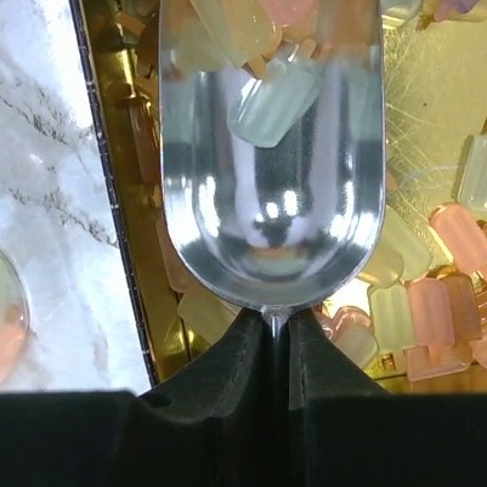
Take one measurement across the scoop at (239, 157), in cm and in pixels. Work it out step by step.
Real size ≈ 5.8 cm
Edge pixels: (162, 157), (383, 157)
Apparent size = 383 - 162 = 221 px
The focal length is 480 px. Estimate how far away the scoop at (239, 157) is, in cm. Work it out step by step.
Depth = focal length × real size / apparent size = 480 × 5.8 / 221 = 12.6 cm
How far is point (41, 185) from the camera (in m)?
0.17
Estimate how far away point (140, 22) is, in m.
0.15
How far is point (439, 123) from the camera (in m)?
0.17
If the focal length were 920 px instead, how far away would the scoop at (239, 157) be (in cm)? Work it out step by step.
Depth = focal length × real size / apparent size = 920 × 5.8 / 221 = 24.1 cm
